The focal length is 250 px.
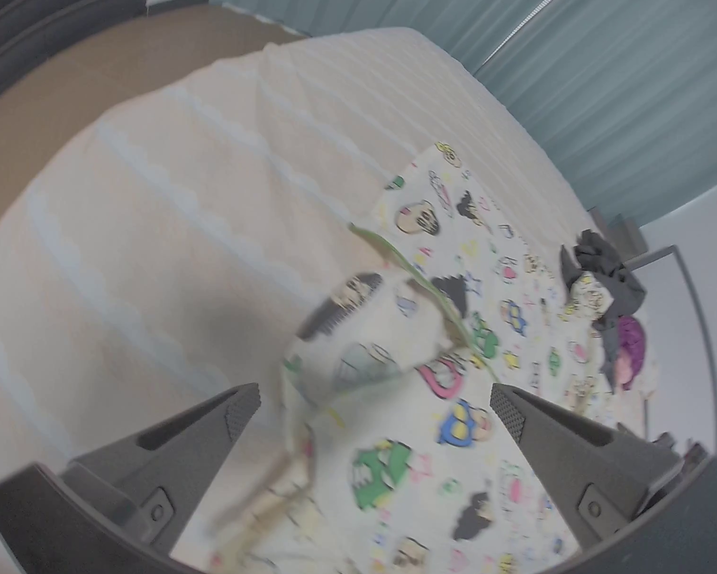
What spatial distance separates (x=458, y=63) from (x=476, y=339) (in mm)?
1136

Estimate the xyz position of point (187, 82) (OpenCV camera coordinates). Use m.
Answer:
(-0.171, -0.193, 0.163)

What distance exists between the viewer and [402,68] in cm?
39.3

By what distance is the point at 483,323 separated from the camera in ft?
0.727

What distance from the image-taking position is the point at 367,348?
15.9 cm

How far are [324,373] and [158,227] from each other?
134mm

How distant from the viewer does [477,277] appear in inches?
9.34

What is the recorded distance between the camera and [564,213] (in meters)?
0.598

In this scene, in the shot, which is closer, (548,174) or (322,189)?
(322,189)

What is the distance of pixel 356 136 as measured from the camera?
0.236m

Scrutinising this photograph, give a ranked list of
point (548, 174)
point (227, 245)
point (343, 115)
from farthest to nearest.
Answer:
1. point (548, 174)
2. point (343, 115)
3. point (227, 245)

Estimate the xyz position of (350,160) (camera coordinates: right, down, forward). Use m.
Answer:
(-0.008, -0.122, 0.219)

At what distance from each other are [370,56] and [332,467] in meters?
0.588

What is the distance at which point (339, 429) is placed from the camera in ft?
0.429

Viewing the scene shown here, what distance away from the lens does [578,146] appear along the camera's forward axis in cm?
96.0

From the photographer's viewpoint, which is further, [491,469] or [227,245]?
[491,469]

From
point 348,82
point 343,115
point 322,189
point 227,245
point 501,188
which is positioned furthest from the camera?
point 501,188

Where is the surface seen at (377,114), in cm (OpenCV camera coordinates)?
(2.3, -22.3, 27.4)

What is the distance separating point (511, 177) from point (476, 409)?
47.4cm

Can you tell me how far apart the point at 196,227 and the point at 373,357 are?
139 mm

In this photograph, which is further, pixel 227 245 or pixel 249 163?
pixel 249 163

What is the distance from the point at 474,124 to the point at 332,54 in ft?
1.115

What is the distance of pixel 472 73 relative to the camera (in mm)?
894
